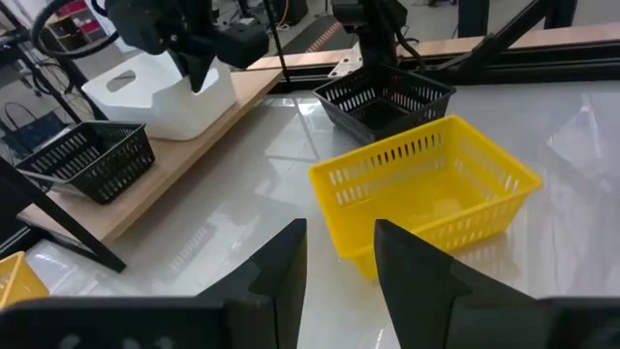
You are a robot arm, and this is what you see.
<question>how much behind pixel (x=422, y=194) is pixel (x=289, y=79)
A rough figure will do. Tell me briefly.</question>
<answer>Looks like 12 inches.</answer>
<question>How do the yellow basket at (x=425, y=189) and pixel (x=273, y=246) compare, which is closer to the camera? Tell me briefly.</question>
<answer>Pixel (x=273, y=246), I think.</answer>
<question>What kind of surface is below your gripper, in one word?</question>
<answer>Table</answer>
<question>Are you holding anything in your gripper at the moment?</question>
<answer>No, my gripper's fingers are open with nothing between them.</answer>
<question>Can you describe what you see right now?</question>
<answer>I see yellow and black plastic baskets and a white container around a shiny pale work surface, with black robotic equipment nearby and my gripper's dark fingers in front.</answer>
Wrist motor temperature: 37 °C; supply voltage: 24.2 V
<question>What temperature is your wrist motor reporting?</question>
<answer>It's at 37 °C.</answer>
